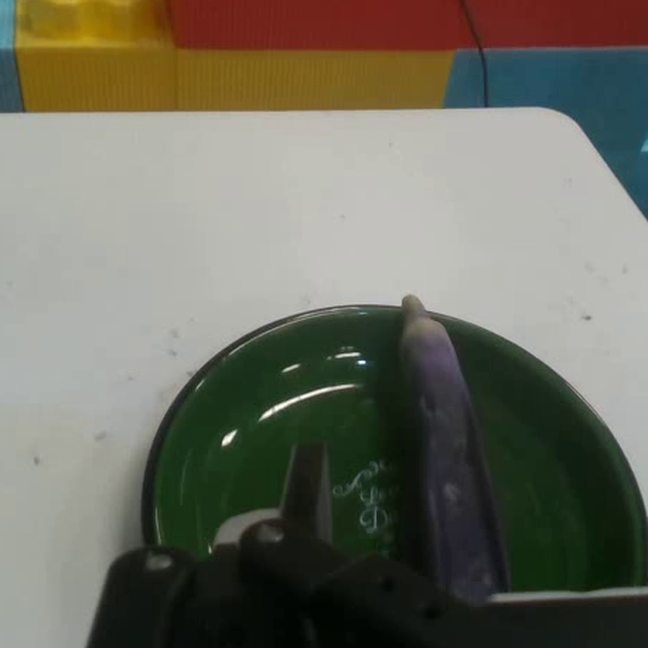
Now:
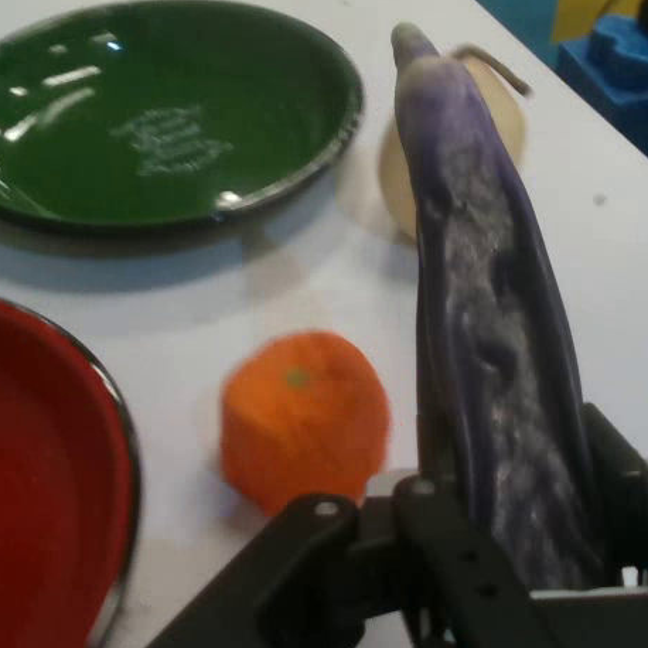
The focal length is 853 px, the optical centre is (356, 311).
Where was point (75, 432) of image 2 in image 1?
out of view
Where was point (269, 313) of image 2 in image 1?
out of view
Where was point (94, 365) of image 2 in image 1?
out of view
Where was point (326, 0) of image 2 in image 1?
[568, 311]
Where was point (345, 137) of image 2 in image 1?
hidden
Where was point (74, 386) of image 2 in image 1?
out of view
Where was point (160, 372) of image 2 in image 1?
out of view
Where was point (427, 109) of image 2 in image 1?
moved
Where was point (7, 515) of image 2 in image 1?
out of view
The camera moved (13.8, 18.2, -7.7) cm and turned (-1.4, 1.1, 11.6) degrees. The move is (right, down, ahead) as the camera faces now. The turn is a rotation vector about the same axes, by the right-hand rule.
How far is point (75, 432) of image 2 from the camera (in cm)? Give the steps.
Match in image 1: out of view, so can't triangulate
Depth ≈ 31.2 cm
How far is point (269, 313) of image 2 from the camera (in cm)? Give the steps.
Match in image 1: out of view, so can't triangulate
Depth ≈ 39.1 cm
